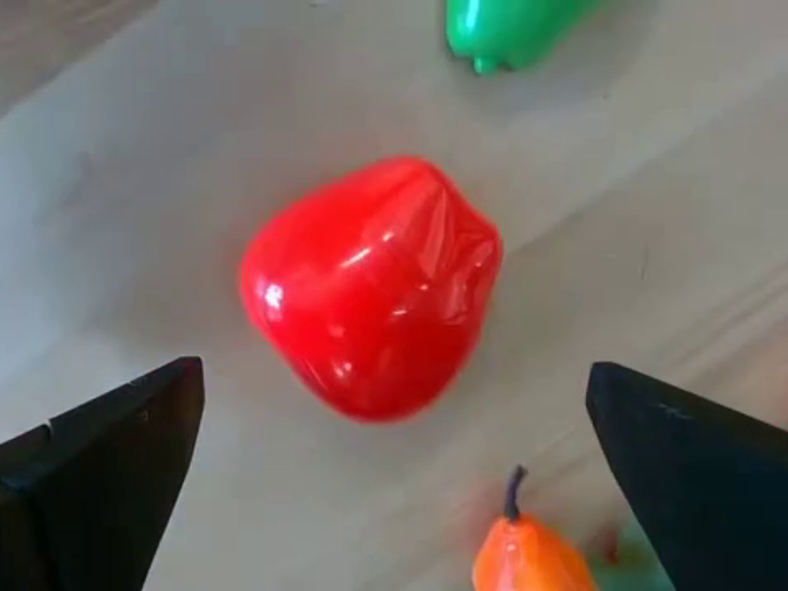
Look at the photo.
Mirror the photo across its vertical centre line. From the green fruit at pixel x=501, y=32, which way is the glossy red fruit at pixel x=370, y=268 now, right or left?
right
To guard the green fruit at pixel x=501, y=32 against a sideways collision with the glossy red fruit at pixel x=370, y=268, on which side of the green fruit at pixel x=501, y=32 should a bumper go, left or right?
left
